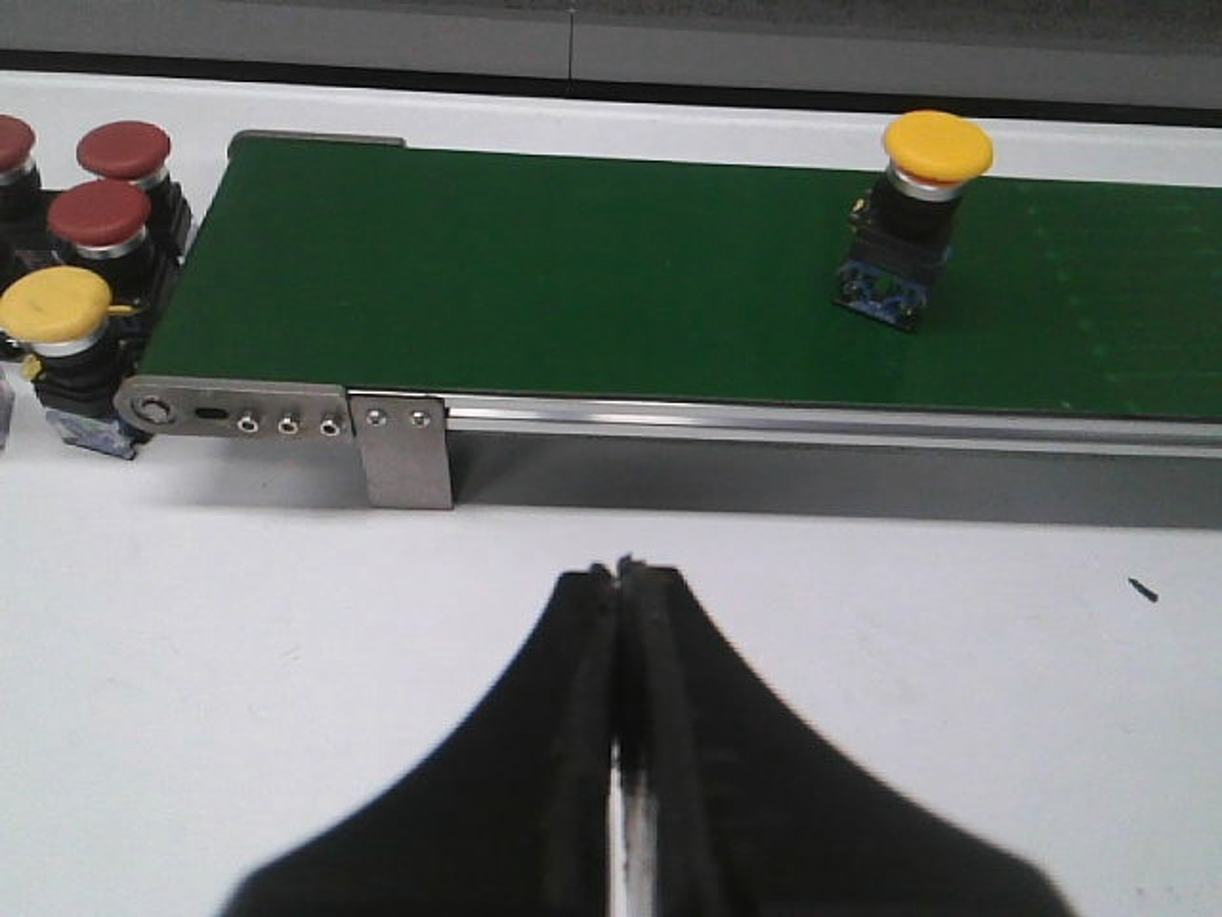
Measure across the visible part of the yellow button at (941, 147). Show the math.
Actual size ~ 3.8 cm
Edges: (884, 147), (991, 147)
Apparent size = 991 - 884 = 107 px
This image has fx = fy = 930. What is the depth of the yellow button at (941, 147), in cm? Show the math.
Distance from the camera = focal length * actual size / apparent size = 930 * 3.8 / 107 = 33.0 cm
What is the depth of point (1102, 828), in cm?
32.4
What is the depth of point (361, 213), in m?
0.403
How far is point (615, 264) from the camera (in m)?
0.392
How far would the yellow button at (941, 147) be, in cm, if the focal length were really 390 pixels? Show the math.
Distance from the camera = focal length * actual size / apparent size = 390 * 3.8 / 107 = 13.9 cm
